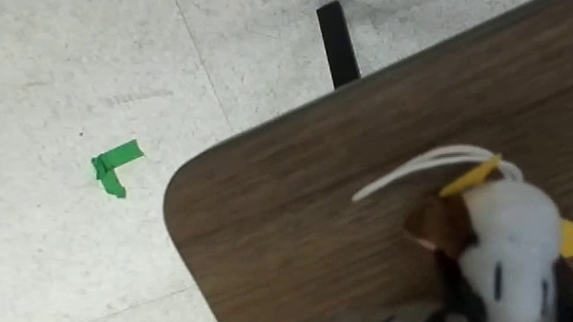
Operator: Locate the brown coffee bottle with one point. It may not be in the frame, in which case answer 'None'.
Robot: None
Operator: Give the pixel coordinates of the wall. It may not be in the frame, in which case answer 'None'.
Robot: None
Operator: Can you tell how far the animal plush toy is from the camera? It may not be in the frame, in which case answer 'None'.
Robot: The animal plush toy sits about 14.7 centimeters away.
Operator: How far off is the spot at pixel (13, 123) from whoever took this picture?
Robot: About 99.6 centimeters.
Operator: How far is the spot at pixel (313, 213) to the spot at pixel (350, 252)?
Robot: ~1.4 centimeters
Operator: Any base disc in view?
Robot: No.
